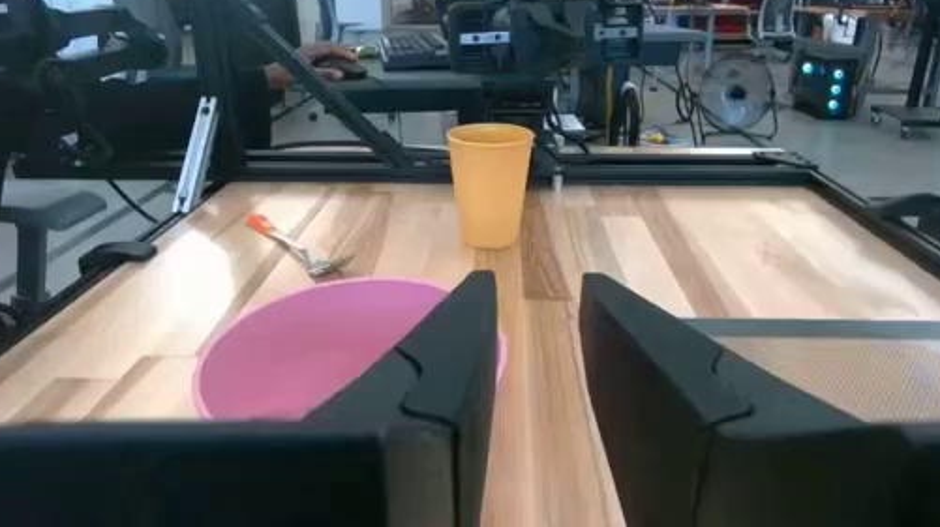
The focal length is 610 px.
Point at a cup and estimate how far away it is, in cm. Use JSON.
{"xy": [494, 225], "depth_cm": 57.4}
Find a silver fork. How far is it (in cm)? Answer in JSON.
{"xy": [319, 265], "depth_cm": 54.6}
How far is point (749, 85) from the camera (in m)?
4.22
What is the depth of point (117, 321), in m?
0.46
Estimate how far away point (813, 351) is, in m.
0.42
